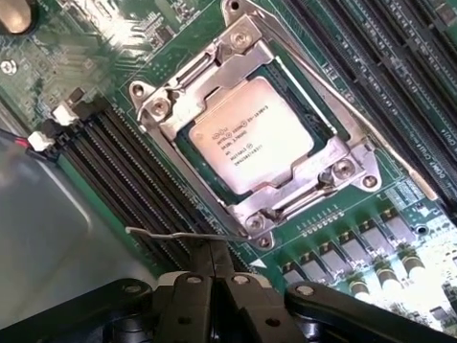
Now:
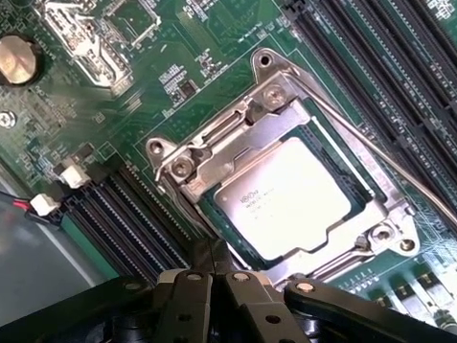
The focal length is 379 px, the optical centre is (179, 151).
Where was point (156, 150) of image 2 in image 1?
[138, 93]
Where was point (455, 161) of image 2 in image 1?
[413, 99]
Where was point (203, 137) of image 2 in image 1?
[177, 78]
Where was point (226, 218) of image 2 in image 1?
[201, 156]
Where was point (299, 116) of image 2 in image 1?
[263, 56]
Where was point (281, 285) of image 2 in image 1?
[251, 217]
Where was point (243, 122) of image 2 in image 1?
[213, 63]
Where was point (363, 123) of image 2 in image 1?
[327, 63]
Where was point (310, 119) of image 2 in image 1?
[274, 58]
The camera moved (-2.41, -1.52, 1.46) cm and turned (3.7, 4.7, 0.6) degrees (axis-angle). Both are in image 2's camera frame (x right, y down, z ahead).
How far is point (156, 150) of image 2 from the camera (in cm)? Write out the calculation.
Match in image 1: (138, 93)
Lens distortion: small
Without the rotation = (138, 93) rotated by (-3.7, -4.7, -0.6) degrees = (106, 118)
Parallax in x = 106 − 156 = -50 px
Pixels from centre = 106 − 179 = -73 px
Depth = (focal length × move right − pixels from centre × move ahead) / parallax = (379 × (-2.41) − (-73) × 1.46) / (-50) = (-913.39 − (-106.58)) / (-50) = -806.81 / (-50) = 16.1 cm
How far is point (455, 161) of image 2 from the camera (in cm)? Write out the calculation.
Match in image 1: (413, 99)
Lens distortion: small
Without the rotation = (413, 99) rotated by (-3.7, -4.7, -0.6) degrees = (370, 123)
Parallax in x = 370 − 455 = -85 px
Pixels from centre = 370 − 179 = 191 px
Depth = (focal length × move right − pixels from centre × move ahead) / parallax = (379 × (-2.41) − 191 × 1.46) / (-85) = (-913.39 − 278.86) / (-85) = -1192.25 / (-85) = 14.0 cm
